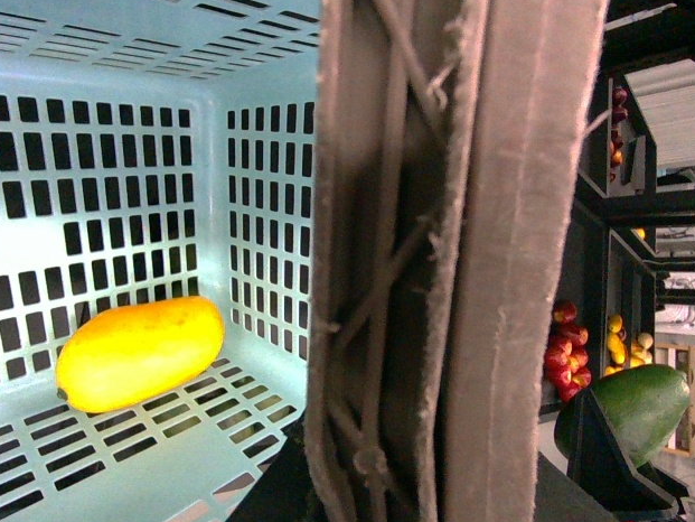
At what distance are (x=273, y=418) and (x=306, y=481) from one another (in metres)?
0.248

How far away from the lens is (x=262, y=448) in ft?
0.885

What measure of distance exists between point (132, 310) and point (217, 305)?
7.7cm

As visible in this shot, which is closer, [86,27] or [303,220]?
[86,27]

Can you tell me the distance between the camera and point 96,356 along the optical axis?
0.262m

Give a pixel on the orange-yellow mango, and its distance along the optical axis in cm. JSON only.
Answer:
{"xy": [140, 350], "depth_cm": 27.7}

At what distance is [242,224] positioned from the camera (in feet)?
1.073

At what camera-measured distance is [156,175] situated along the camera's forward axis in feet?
1.016

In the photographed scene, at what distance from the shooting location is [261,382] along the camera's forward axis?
325 millimetres

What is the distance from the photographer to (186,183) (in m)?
0.328

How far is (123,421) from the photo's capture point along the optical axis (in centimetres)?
27.9

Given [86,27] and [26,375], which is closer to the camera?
[86,27]

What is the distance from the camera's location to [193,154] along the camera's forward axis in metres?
0.327

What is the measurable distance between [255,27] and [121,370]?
0.207 m

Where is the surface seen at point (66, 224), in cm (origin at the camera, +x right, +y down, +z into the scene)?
(-17.3, -2.2, 27.5)

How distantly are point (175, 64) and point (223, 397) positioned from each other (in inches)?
8.47

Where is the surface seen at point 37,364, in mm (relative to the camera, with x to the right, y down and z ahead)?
(-198, 66, 283)

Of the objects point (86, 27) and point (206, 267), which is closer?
point (86, 27)
